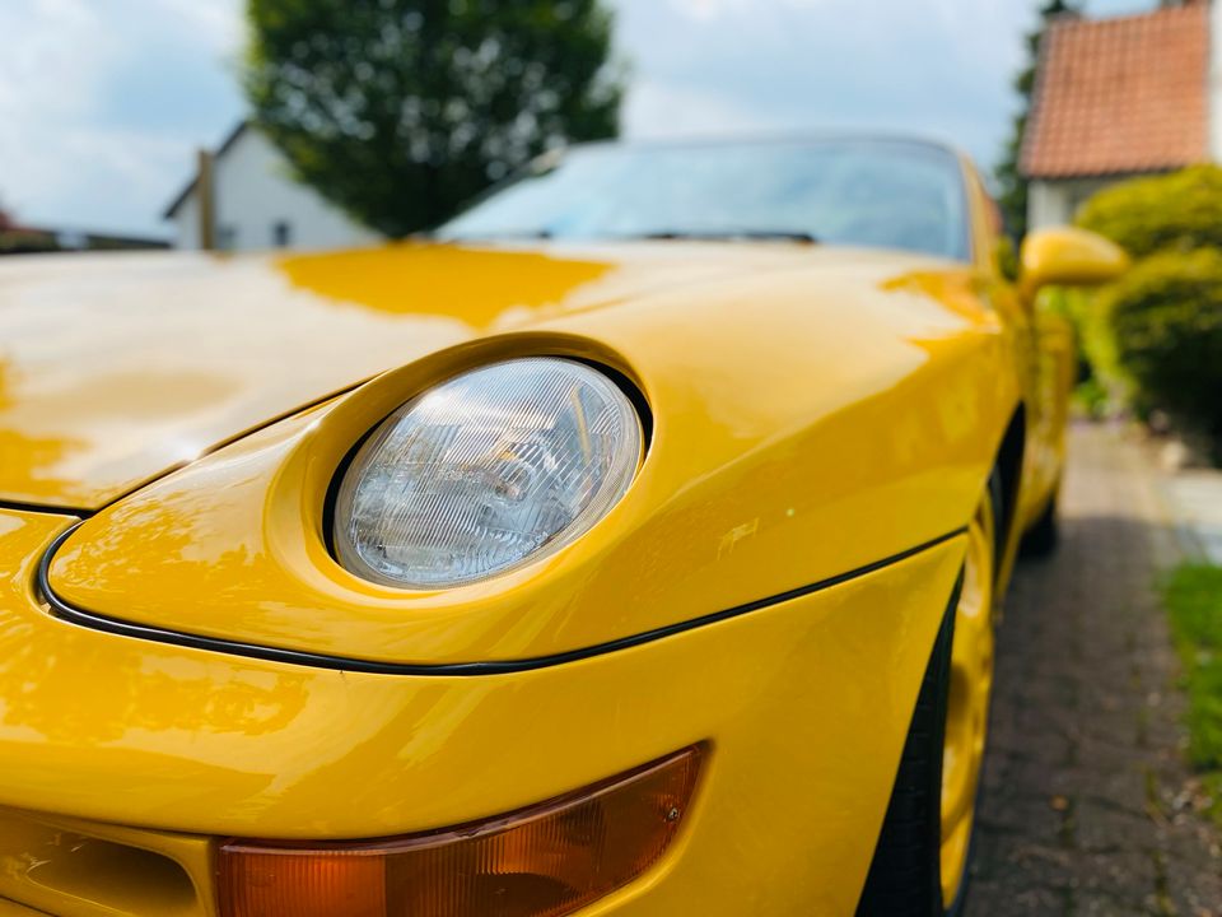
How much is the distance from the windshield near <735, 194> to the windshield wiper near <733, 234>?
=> approx 1.2 feet
